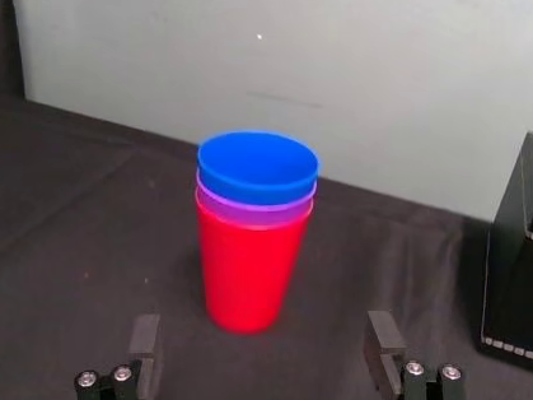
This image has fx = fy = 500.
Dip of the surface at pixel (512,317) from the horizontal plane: 88°
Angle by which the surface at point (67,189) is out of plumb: 90°
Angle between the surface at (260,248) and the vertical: 7°
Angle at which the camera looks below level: 31°
